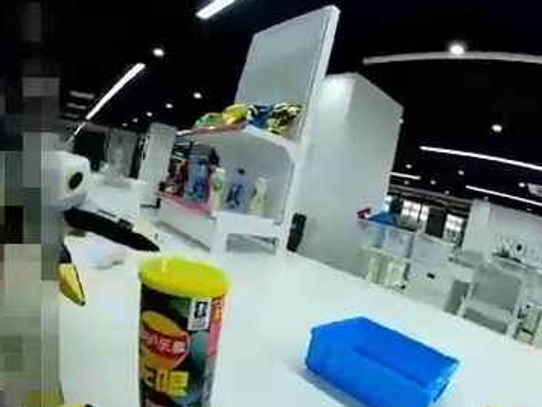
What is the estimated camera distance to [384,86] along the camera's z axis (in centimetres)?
375.9

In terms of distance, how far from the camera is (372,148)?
3517 millimetres

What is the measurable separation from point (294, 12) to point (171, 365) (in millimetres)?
3367

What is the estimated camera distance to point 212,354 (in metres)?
0.23

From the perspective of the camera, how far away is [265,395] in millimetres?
398

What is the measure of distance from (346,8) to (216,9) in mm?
1167

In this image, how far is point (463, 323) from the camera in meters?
0.91

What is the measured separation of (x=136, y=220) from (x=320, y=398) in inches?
42.21

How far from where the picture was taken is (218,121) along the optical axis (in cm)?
162.5

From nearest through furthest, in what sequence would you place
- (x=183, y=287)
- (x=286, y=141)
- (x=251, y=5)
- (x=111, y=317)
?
1. (x=183, y=287)
2. (x=111, y=317)
3. (x=286, y=141)
4. (x=251, y=5)

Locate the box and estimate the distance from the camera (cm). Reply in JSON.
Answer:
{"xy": [378, 371], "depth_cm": 41.1}

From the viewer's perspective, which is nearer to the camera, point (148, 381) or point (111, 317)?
point (148, 381)

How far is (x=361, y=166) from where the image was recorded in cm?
339.8

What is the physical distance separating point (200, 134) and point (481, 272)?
2.15 metres

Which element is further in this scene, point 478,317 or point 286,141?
point 478,317

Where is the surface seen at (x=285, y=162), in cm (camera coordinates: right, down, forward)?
(6.7, -19.5, 150.7)

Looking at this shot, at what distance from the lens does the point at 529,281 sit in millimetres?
1690

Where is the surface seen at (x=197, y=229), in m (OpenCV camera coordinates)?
(-0.331, 0.110, 1.415)
